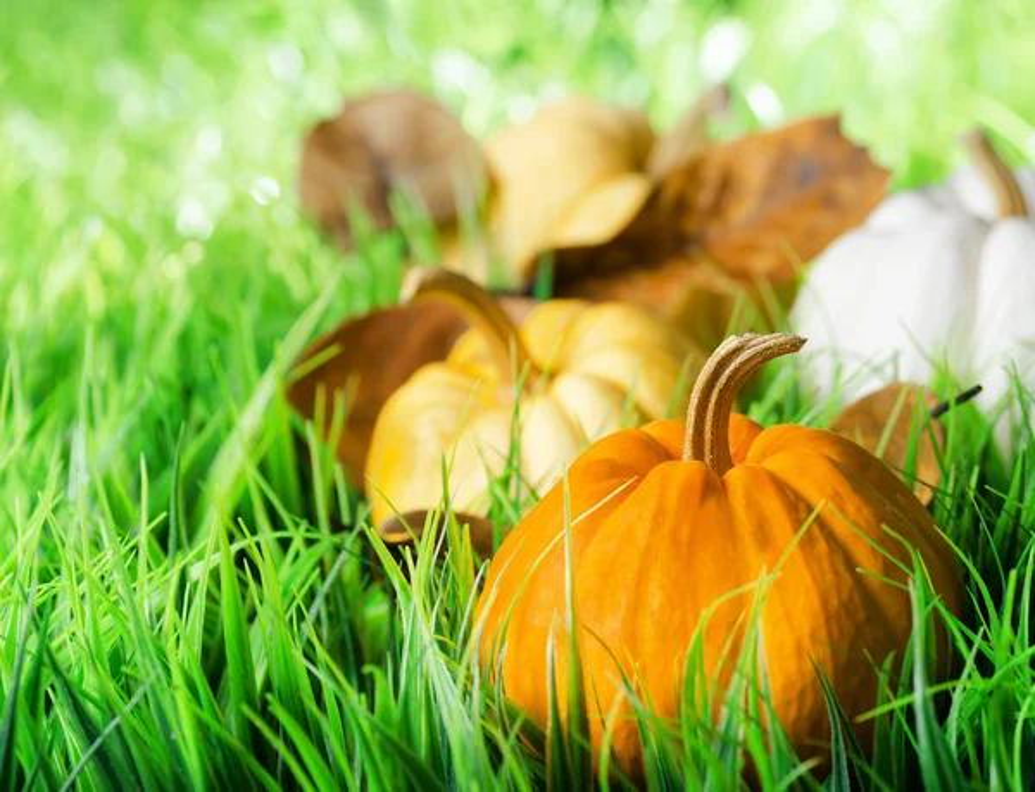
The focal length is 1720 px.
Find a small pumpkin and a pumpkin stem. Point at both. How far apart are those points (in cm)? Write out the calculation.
Small pumpkin: pixel (713, 561), depth ≈ 27.0 cm
Pumpkin stem: pixel (473, 314), depth ≈ 36.3 cm
Difference across the image ≈ 5.9 cm
Depth difference = 36.3 - 27.0 = 9.3 cm
Straight-line distance = √(difference across the image² + depth difference²) = √(5.9² + 9.3²) = 11.0 cm
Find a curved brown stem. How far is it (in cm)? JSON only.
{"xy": [725, 392], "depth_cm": 28.4}
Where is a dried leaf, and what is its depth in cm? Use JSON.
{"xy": [730, 230], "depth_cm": 45.7}
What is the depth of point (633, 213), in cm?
45.4
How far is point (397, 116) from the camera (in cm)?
55.2
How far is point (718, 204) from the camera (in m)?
0.461
